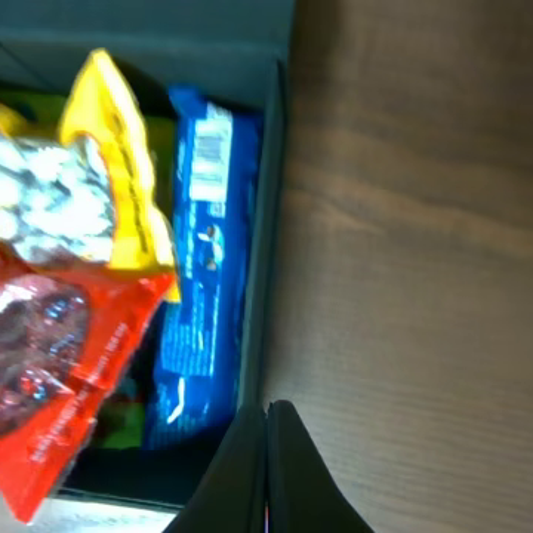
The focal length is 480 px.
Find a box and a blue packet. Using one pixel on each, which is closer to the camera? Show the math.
Box: at (206, 43), depth ≈ 18.8 cm
Blue packet: at (196, 372), depth ≈ 22.3 cm
Comparison: 18.8 < 22.3
Answer: box
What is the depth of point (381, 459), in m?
0.260
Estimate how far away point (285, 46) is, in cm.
18.5
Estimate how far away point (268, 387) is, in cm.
26.5
